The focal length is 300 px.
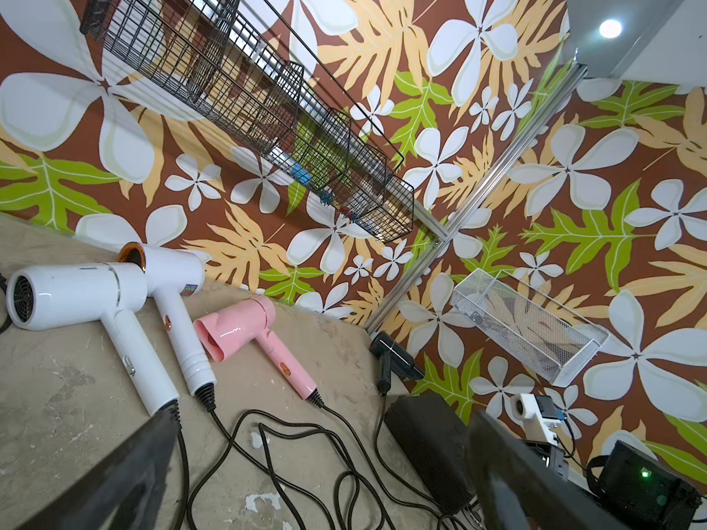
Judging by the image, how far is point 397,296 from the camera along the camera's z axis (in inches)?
40.95

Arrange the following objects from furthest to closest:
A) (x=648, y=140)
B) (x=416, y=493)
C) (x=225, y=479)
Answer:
(x=648, y=140) → (x=416, y=493) → (x=225, y=479)

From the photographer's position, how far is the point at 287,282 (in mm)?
777

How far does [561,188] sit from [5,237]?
44.18 inches

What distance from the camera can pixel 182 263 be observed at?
0.451 meters

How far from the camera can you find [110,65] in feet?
1.251

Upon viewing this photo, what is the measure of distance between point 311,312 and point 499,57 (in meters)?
0.752

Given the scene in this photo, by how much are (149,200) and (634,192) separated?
1024mm

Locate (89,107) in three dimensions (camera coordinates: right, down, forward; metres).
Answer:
(-0.385, -0.215, 0.391)

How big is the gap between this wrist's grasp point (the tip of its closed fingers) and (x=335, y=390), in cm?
54.7

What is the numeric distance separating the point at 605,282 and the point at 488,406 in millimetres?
379

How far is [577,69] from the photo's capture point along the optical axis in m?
0.874

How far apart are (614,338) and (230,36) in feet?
2.956

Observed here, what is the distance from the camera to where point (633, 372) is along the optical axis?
65.1cm

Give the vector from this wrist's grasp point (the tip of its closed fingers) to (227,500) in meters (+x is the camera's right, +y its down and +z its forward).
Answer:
(-0.125, 0.186, 0.212)

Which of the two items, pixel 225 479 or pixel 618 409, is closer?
pixel 225 479

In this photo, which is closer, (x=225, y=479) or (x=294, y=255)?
(x=225, y=479)

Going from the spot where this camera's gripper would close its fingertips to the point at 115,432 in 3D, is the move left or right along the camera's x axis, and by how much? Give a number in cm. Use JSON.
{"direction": "left", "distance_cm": 23.1}

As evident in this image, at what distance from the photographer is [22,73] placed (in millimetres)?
340

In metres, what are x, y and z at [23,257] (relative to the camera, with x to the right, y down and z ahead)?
(-0.428, -0.009, 0.343)

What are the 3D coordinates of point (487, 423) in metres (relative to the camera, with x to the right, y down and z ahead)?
(0.038, 0.043, 0.091)

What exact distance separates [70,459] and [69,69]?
0.449 metres

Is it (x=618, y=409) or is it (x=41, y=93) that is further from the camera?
(x=618, y=409)

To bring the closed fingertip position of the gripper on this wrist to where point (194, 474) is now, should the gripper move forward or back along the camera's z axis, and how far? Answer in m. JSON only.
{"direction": "forward", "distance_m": 0.208}

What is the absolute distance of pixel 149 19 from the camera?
14.31 inches

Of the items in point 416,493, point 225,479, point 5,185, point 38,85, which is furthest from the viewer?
point 416,493

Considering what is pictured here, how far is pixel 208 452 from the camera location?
33.1 cm
